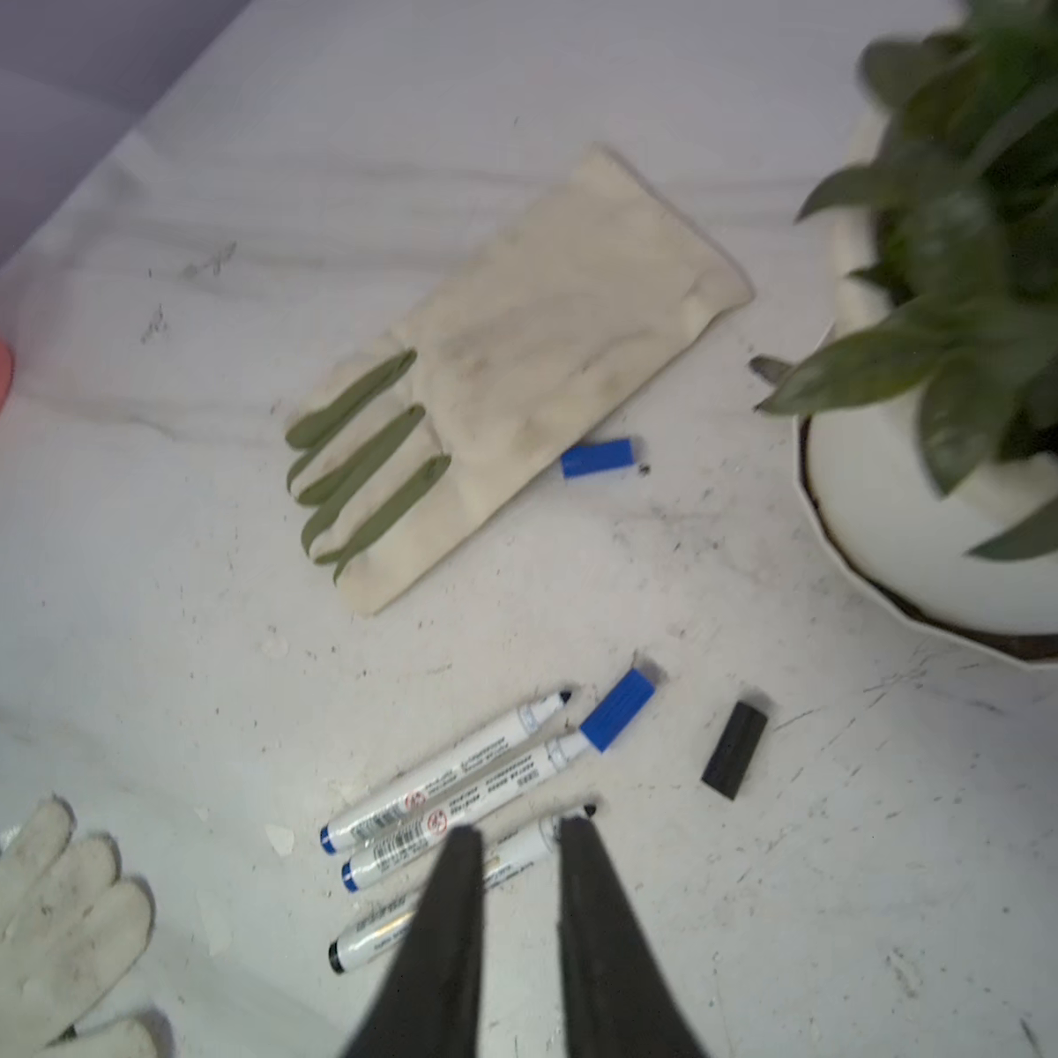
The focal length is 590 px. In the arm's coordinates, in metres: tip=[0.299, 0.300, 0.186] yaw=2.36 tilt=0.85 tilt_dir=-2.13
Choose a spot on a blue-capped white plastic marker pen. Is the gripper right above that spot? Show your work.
Blue-capped white plastic marker pen: pixel (551, 758)
Spot straight below the gripper: (607, 786)
Gap right in the picture ≈ -0.020 m
Gap up in the picture ≈ 0.011 m
Picture right, in the arm's axes = (cos(yaw), sin(yaw)) = (cos(2.36), sin(2.36)) = (-0.710, 0.704)
Picture up, in the arm's axes = (-sin(yaw), cos(yaw)) = (-0.704, -0.710)
Move = gap right × picture right + gap up × picture up = -0.020 × (-0.710, 0.704) + 0.011 × (-0.704, -0.710) = (0.006, -0.022) m
Goal = tip + move = (0.299, 0.300) + (0.006, -0.022) = (0.305, 0.278) m
Length of the move = √(0.006² + (-0.022)²) = 0.023 m
Lined up (within 0.02 m)? 0.023 ≥ 0.02, so no
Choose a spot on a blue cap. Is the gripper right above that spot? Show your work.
Blue cap: pixel (622, 703)
Spot straight below the gripper: (607, 786)
Gap right in the picture ≈ 0.009 m
Gap up in the picture ≈ 0.030 m
Picture right, in the arm's axes = (cos(yaw), sin(yaw)) = (cos(2.36), sin(2.36)) = (-0.710, 0.704)
Picture up, in the arm's axes = (-sin(yaw), cos(yaw)) = (-0.704, -0.710)
Move = gap right × picture right + gap up × picture up = 0.009 × (-0.710, 0.704) + 0.030 × (-0.704, -0.710) = (-0.028, -0.015) m
Goal = tip + move = (0.299, 0.300) + (-0.028, -0.015) = (0.271, 0.285) m
Length of the move = √((-0.028)² + (-0.015)²) = 0.032 m
Lined up (within 0.02 m)? 0.032 ≥ 0.02, so no
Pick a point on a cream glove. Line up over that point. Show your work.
Cream glove: pixel (592, 292)
Spot straight below the gripper: (607, 786)
Gap right in the picture ≈ 0.008 m (measured parallel to the ground, though from here the point appears left of the landing spot)
Gap up in the picture ≈ 0.225 m
Picture right, in the arm's axes = (cos(yaw), sin(yaw)) = (cos(2.36), sin(2.36)) = (-0.710, 0.704)
Picture up, in the arm's axes = (-sin(yaw), cos(yaw)) = (-0.704, -0.710)
Move = gap right × picture right + gap up × picture up = 0.008 × (-0.710, 0.704) + 0.225 × (-0.704, -0.710) = (-0.164, -0.154) m
Goal = tip + move = (0.299, 0.300) + (-0.164, -0.154) = (0.135, 0.146) m
Length of the move = √((-0.164)² + (-0.154)²) = 0.225 m
Lined up before moving (within 0.02 m)? 0.225 ≥ 0.02, so no
